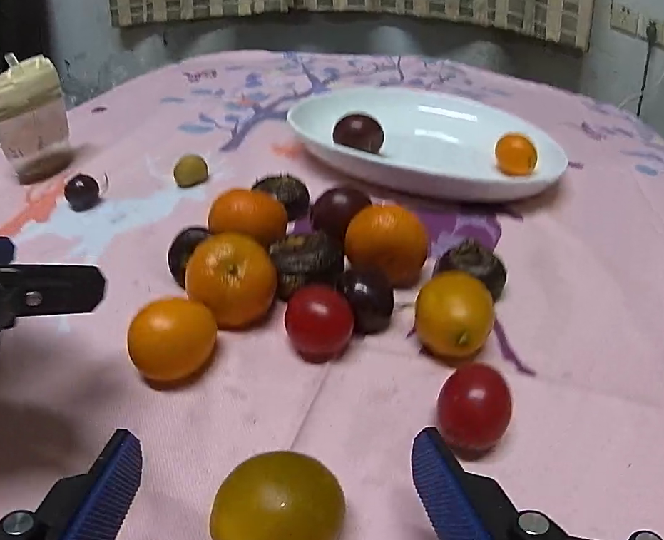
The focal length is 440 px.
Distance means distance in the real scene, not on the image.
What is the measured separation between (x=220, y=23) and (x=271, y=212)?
4.082ft

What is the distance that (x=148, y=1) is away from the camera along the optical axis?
42.45 inches

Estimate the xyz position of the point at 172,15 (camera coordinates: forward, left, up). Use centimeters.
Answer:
(112.5, 45.4, 80.0)

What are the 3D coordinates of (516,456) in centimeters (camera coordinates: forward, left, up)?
(15.1, -7.5, -7.0)

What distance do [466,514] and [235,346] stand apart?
0.459 feet

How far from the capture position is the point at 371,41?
44.72 inches

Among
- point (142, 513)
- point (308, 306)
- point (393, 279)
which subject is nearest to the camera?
point (142, 513)

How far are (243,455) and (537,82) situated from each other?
1263 mm

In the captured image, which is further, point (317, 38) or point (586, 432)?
point (317, 38)

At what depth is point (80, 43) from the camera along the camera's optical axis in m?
1.321

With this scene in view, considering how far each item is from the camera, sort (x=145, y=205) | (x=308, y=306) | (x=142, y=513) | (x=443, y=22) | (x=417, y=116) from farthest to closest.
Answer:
(x=443, y=22), (x=417, y=116), (x=145, y=205), (x=308, y=306), (x=142, y=513)

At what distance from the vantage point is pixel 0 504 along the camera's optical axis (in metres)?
0.115

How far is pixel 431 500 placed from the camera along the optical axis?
0.097 metres

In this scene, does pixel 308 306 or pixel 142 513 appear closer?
pixel 142 513

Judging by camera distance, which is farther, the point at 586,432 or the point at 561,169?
the point at 561,169

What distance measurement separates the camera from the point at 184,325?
0.169m

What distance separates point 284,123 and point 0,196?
1.011 ft

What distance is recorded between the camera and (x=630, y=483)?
0.443ft

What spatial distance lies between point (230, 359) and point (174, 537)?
8.5cm

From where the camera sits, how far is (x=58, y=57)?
1365mm

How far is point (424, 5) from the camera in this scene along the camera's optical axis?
96.7 cm

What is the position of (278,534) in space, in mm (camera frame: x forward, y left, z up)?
(101, 13, -70)

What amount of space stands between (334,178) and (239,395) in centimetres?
21.4
